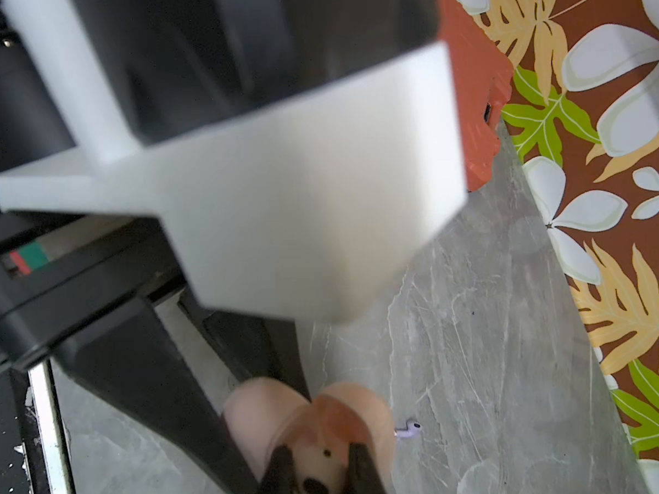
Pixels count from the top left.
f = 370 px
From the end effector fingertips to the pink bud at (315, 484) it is 0.4 cm.
